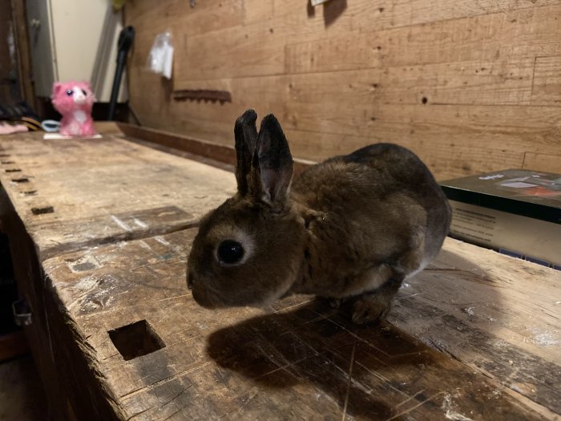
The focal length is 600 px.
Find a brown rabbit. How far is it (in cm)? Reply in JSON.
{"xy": [317, 225], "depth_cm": 50.9}
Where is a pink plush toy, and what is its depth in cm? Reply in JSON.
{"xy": [74, 107], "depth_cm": 176.5}
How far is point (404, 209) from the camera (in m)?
0.542
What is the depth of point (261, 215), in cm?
48.9
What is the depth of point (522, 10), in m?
0.774
